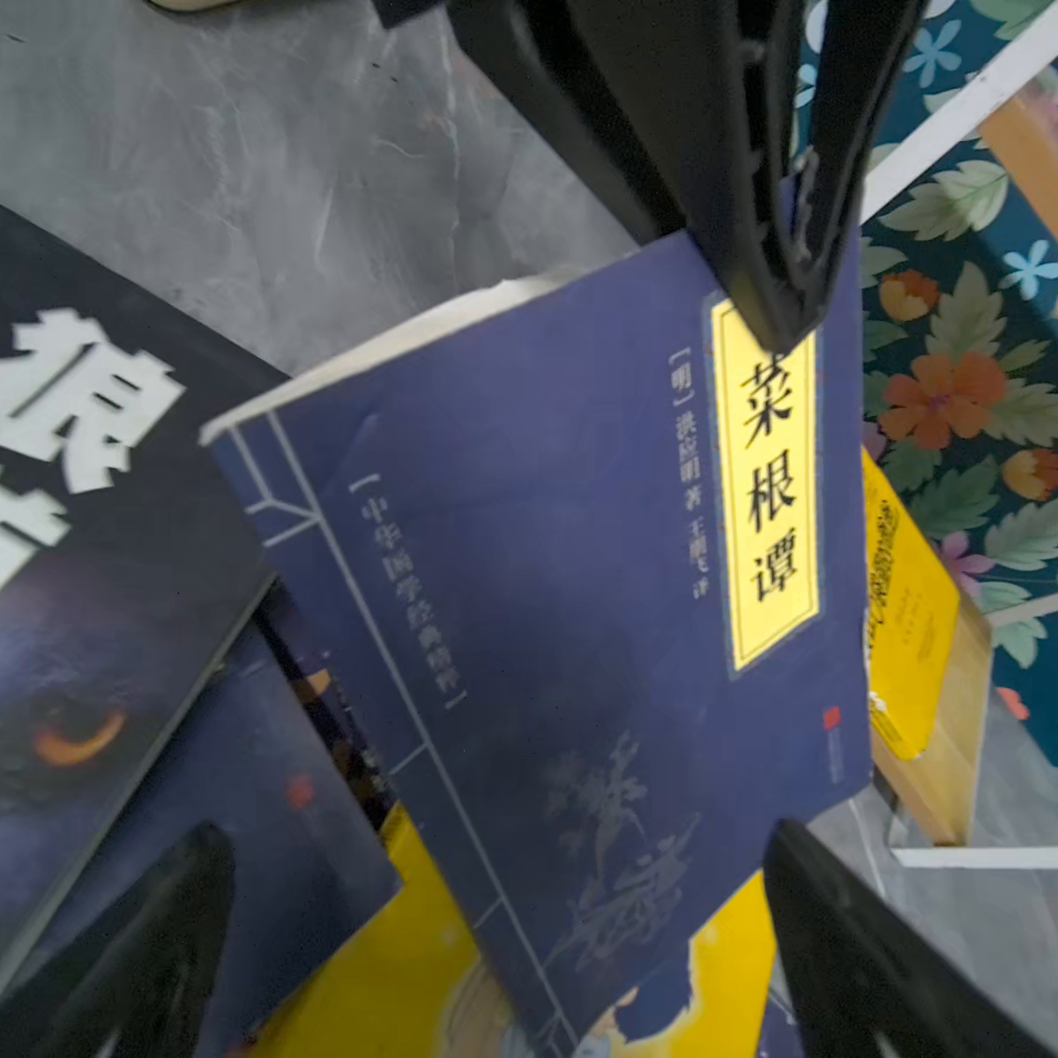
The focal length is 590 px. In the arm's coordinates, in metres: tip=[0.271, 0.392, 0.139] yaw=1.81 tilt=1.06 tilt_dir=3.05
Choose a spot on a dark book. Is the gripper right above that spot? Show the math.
Dark book: at (244, 773)
Spot straight below the gripper: (426, 851)
Offset right in the image ≈ -0.023 m
Offset up in the image ≈ 0.019 m
Image right, in the arm's axes = (cos(yaw), sin(yaw)) = (cos(1.81), sin(1.81)) = (-0.237, 0.972)
Image up, in the arm's axes = (-sin(yaw), cos(yaw)) = (-0.972, -0.237)
Move = offset right * image right + offset up * image up = -0.023 * (-0.237, 0.972) + 0.019 * (-0.972, -0.237) = (-0.013, -0.027) m
Goal = tip + move = (0.271, 0.392) + (-0.013, -0.027) = (0.258, 0.365) m
Length of the move = sqrt((-0.013)^2 + (-0.027)^2) = 0.030 m
Lined up (within 0.02 m)? 0.030 >= 0.02, so no
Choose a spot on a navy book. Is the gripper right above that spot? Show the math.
Navy book: at (550, 494)
Spot straight below the gripper: (426, 851)
Offset right in the image ≈ 0.001 m
Offset up in the image ≈ 0.050 m
Image right, in the arm's axes = (cos(yaw), sin(yaw)) = (cos(1.81), sin(1.81)) = (-0.237, 0.972)
Image up, in the arm's axes = (-sin(yaw), cos(yaw)) = (-0.972, -0.237)
Move = offset right * image right + offset up * image up = 0.001 * (-0.237, 0.972) + 0.050 * (-0.972, -0.237) = (-0.049, -0.011) m
Goal = tip + move = (0.271, 0.392) + (-0.049, -0.011) = (0.222, 0.381) m
Length of the move = sqrt((-0.049)^2 + (-0.011)^2) = 0.050 m
Lined up (within 0.02 m)? 0.050 >= 0.02, so no
